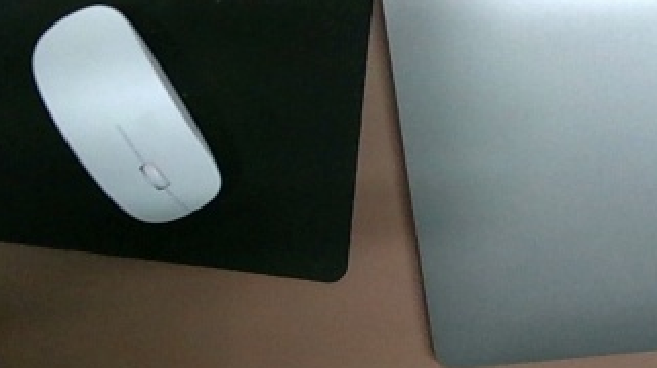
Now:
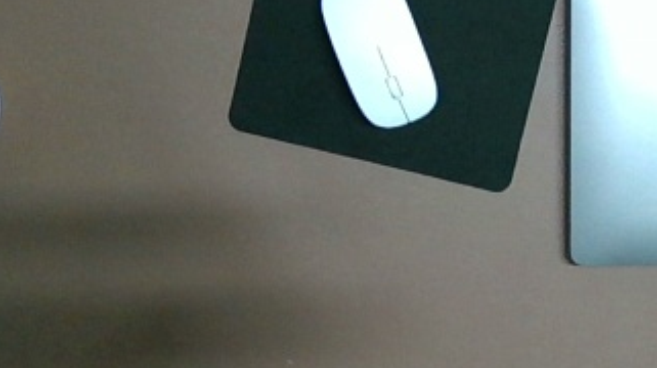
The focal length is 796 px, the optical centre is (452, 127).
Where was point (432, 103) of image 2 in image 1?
[216, 185]
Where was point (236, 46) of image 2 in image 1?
out of view
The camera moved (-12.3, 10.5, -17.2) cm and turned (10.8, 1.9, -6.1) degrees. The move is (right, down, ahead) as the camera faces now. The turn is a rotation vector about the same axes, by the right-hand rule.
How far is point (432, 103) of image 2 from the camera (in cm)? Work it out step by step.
Match in image 1: (216, 185)
Lens distortion: small
Without the rotation = (216, 185) rotated by (-10.8, -1.9, 6.1) degrees = (166, 313)
Disparity in x = 166 − 432 = -266 px
Pixels from centre = 166 − 452 = -286 px
Depth = (focal length × move right − pixels from centre × move ahead) ÷ disparity = (796 × (-12.3) − (-286) × (-17.2)) ÷ (-266) = (-9790.8 − 4919.2) ÷ (-266) = -14710 ÷ (-266) = 55.3 cm
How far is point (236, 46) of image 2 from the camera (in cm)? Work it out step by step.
Match in image 1: out of view, so can't triangulate
Depth ≈ 55.9 cm
